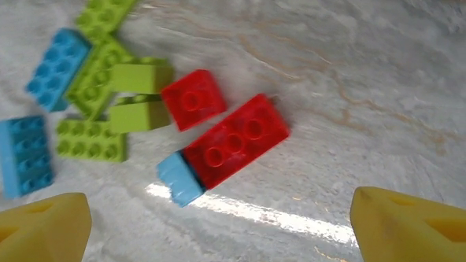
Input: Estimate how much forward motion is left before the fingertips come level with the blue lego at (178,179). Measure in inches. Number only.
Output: 3.3
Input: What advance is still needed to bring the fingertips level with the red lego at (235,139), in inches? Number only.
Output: 3.7
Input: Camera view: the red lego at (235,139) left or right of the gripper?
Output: right
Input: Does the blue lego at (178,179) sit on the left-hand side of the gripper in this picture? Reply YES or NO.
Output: YES
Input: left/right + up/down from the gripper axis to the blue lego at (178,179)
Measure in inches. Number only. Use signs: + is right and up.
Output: [-1.0, -2.5]
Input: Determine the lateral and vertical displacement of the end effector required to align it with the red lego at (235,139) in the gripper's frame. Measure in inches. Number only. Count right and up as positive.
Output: [0.4, -1.6]
